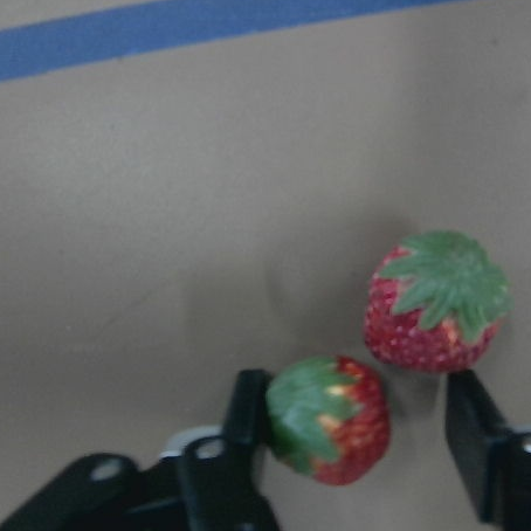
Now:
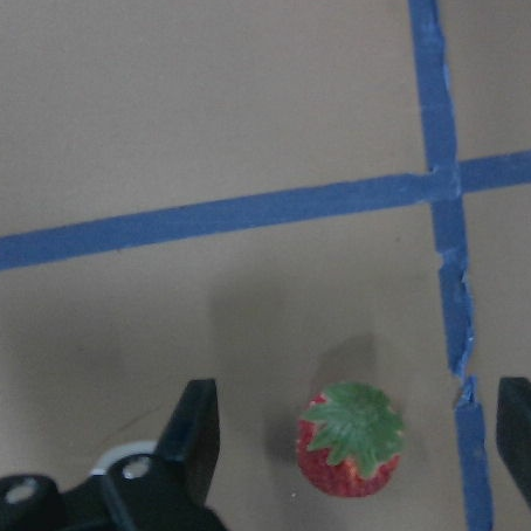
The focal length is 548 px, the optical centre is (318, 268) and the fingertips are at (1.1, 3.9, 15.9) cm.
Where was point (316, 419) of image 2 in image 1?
[401, 274]
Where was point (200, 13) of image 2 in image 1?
out of view
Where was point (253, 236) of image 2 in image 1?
[302, 39]
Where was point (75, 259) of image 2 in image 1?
[59, 72]
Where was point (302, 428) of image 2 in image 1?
[378, 289]
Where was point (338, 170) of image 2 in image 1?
out of view
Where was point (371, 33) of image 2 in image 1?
out of view
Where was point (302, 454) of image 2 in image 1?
[382, 319]
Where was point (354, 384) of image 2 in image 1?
[443, 231]
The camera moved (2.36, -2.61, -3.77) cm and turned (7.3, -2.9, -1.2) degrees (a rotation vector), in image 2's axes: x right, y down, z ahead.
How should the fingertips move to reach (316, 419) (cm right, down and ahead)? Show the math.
In image 1: (401, 274)
Lens distortion: small
Without the rotation = (401, 274) rotated by (-7.3, 2.9, 1.2) degrees = (430, 347)
Shift in x = 430 - 316 = 114 px
Pixels from centre = 430 - 318 = 112 px
Depth = (focal length * move right - pixels from centre * move ahead) / shift = (548 * 2.36 - 112 * (-3.77)) / 114 = (1293.28 - (-422.24)) / 114 = 1715.52 / 114 = 15.0 cm
Right of the camera = (x - centre x) * depth / focal length = (316 - 318) * 15.0 / 548 = -0.1 cm
Down from the camera = (y - centre y) * depth / focal length = (419 - 268) * 15.0 / 548 = 4.1 cm
Offset = (right, down, depth) - fingertips = (-0.1, 4.1, 15.0) - (1.1, 3.9, 15.9) = (-1.2, 0.2, -0.9) cm
Would closing now pinch that exact spot? yes
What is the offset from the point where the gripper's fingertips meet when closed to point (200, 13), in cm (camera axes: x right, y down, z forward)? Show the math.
In image 1: out of view, so can't triangulate
Estimated depth ~ 15.3 cm
Right of the camera = (x - centre x) * depth / focal length = (200 - 318) * 15.3 / 548 = -3.3 cm
Down from the camera = (y - centre y) * depth / focal length = (13 - 268) * 15.3 / 548 = -7.1 cm
Offset = (right, down, depth) - fingertips = (-3.3, -7.1, 15.3) - (1.1, 3.9, 15.9) = (-4.4, -11.0, -0.6) cm
Would closing now pinch that exact spot? no
